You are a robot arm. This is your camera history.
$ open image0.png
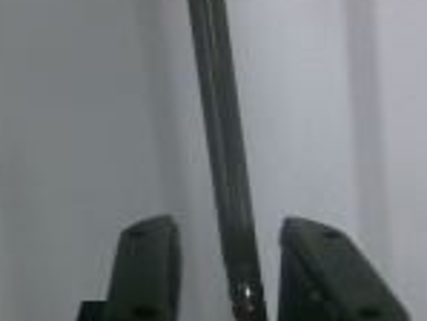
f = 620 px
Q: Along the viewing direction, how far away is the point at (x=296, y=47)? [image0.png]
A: around 152 millimeters
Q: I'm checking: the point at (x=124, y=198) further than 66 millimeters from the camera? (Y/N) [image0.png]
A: Y
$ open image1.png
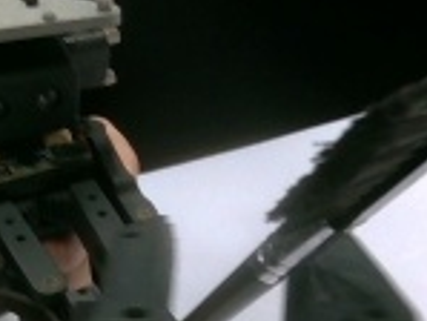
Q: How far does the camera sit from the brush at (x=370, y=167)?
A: around 71 millimeters
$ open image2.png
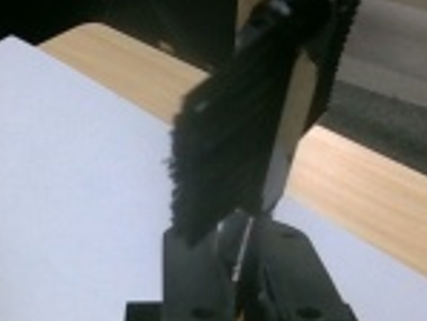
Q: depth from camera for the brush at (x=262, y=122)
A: around 80 millimeters
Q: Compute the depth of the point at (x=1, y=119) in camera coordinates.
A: around 551 millimeters
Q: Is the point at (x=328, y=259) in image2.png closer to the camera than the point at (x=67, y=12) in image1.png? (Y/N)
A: N
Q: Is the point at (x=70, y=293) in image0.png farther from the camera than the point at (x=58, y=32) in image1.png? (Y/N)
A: N
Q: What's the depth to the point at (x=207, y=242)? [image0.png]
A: around 152 millimeters
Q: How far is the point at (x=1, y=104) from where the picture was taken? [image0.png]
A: around 155 millimeters
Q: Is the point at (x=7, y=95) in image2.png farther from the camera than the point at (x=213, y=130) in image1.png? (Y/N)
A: N
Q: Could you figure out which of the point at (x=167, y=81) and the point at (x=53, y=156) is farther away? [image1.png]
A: the point at (x=167, y=81)
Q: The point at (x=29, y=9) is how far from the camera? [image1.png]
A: around 209 millimeters
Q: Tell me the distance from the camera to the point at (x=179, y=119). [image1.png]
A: around 841 millimeters
